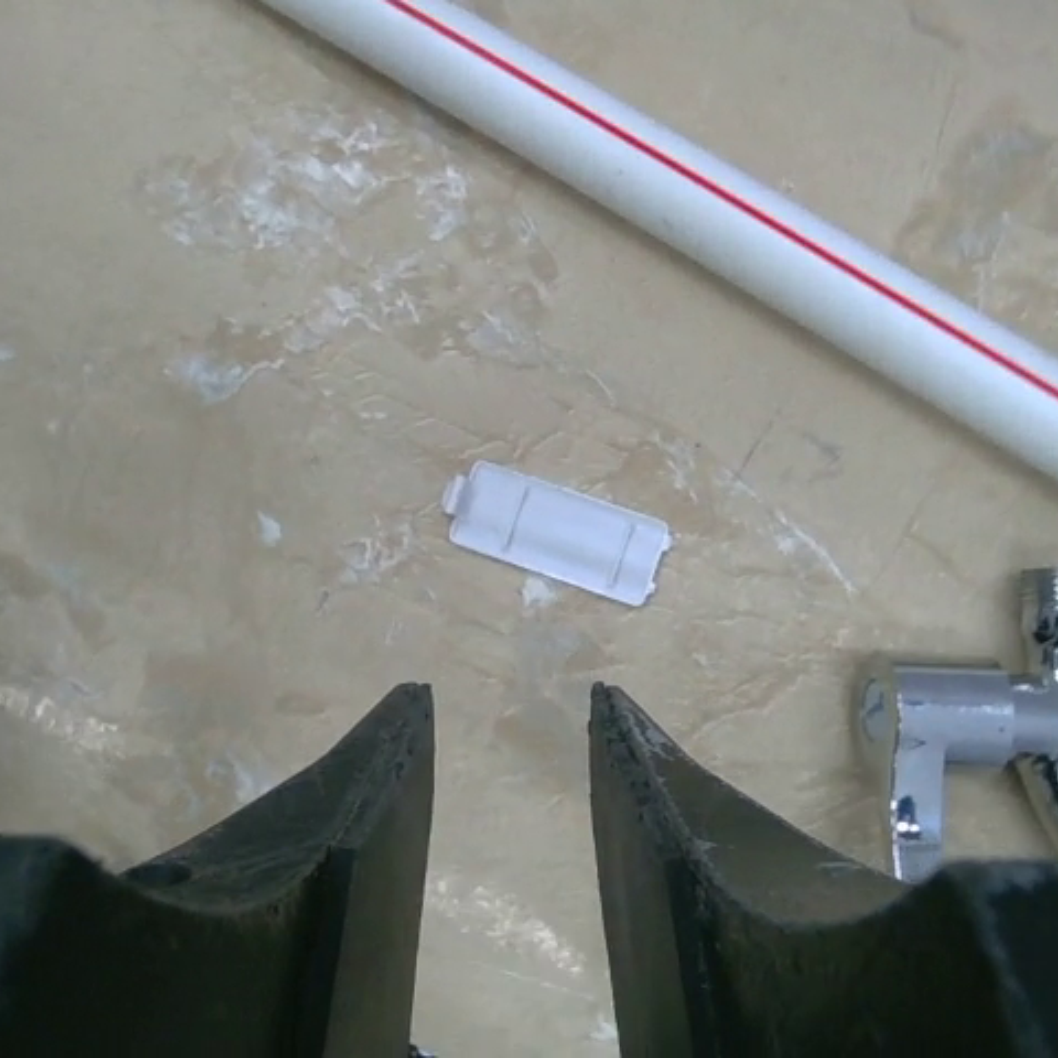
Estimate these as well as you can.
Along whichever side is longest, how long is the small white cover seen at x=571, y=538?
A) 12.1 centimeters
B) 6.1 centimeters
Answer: B)
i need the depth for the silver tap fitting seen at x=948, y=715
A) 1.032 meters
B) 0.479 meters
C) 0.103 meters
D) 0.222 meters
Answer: D)
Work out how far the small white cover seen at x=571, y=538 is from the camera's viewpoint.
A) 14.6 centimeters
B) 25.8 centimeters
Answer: B)
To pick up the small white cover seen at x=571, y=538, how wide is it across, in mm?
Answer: 24 millimeters
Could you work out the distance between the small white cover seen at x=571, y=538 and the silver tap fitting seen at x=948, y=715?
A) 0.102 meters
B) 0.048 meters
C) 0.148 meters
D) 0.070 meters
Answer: A)
